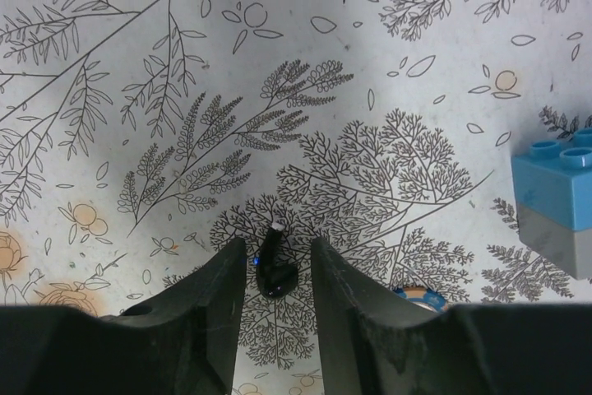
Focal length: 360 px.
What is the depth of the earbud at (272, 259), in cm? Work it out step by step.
True size ≈ 2.6 cm
Endpoints: (265, 237), (283, 295)
Size in the image = √((283 − 265)² + (295 − 237)²) = 61 px
Distance from the camera = focal length × true size / size in the image = 360 × 2.6 / 61 = 15.3 cm
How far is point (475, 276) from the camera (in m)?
0.156
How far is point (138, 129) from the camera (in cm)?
13.9
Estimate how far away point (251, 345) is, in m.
0.170
